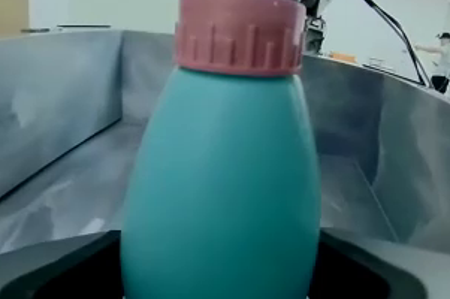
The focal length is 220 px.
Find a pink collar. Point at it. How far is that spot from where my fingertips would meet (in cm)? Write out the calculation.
Where the fingertips would meet: pixel (228, 225), depth ≈ 11.0 cm
Pink collar: pixel (241, 32), depth ≈ 6.5 cm
Forward = object depth - fingertip depth = 6.5 - 11.0 = -4.5 cm
Right of the fingertips ≈ 0.0 cm
Down from the fingertips ≈ -8.1 cm
Total distance = √(forward² + right² + down²) = √((-4.5)² + 0.0² + (-8.1)²) = 9.3 cm
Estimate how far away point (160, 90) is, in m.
0.307
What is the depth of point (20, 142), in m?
0.169
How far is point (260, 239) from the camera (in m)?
0.066
